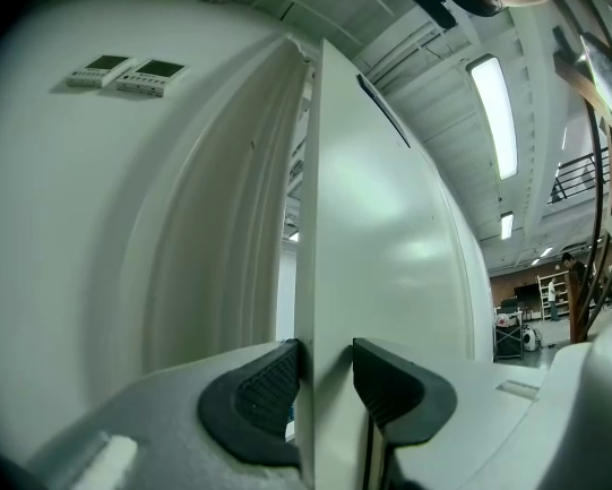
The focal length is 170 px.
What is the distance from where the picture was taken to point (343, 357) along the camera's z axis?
92mm

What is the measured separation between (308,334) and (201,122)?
227 millimetres

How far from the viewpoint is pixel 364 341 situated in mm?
87

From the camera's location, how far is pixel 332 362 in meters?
0.089

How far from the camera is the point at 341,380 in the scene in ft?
0.288

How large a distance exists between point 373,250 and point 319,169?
0.075 meters

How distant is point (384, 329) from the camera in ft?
0.364

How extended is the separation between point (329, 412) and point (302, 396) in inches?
0.84

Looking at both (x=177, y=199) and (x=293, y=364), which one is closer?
(x=293, y=364)

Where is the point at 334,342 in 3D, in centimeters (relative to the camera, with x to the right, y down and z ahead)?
(1.6, 5.9, 9.2)

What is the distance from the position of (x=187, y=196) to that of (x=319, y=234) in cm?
11.6

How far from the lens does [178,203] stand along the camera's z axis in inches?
4.84

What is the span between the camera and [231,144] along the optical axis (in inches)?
6.54

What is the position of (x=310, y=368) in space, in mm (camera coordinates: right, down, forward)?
(1, 71, 84)

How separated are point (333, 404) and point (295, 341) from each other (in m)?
0.049

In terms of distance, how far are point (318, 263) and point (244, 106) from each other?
234 millimetres

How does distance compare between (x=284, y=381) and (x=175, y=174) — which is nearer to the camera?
(x=284, y=381)

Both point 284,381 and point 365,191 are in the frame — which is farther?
point 365,191

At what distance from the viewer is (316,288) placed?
0.319ft

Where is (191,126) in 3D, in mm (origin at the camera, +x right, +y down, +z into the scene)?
(-122, -126, 145)

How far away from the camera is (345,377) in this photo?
0.089 metres
